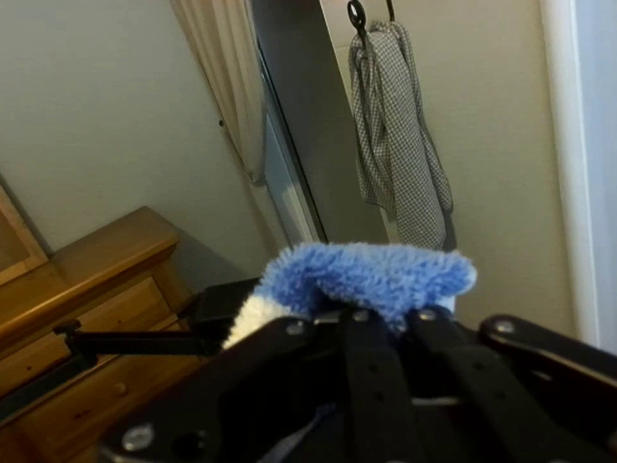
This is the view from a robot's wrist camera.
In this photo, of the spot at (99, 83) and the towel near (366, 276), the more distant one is the spot at (99, 83).
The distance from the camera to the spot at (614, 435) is 101 mm.
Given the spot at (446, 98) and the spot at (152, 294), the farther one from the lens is the spot at (152, 294).
